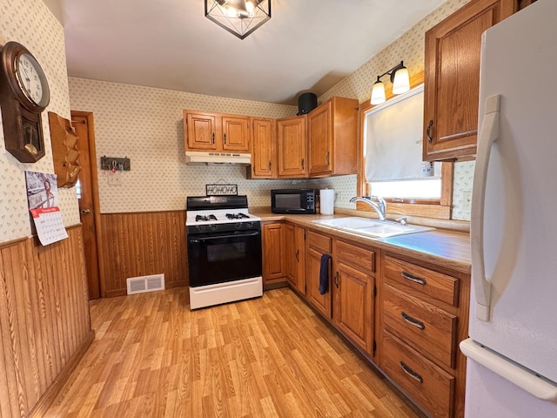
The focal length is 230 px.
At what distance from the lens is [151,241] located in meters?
2.85

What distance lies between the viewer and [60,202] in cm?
158

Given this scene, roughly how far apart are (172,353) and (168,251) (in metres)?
1.44

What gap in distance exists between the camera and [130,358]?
1.70m

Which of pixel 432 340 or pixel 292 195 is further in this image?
pixel 292 195

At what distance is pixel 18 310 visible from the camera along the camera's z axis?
116 cm

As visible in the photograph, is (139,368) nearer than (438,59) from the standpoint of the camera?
No

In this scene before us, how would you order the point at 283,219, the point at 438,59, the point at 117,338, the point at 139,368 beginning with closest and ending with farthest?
the point at 438,59
the point at 139,368
the point at 117,338
the point at 283,219

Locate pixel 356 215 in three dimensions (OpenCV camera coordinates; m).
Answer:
(0.85, 0.07, 2.51)

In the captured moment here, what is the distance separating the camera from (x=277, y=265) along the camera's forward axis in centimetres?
276

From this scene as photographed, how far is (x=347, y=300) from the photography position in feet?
5.57

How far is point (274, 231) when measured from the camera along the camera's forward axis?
107 inches

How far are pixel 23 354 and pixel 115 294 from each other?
5.59 feet

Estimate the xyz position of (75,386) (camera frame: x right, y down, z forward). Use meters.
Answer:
(-1.29, 1.12, 1.46)

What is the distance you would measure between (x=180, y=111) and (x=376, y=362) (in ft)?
10.6

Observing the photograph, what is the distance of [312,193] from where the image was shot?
2801 millimetres

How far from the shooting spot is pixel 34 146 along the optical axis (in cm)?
128

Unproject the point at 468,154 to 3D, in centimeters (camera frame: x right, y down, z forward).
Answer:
(97, -28, 118)

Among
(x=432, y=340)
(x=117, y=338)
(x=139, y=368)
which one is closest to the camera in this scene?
(x=432, y=340)

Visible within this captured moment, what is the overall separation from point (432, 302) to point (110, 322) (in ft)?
8.66

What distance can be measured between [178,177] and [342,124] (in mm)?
2076

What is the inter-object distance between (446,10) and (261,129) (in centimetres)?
195
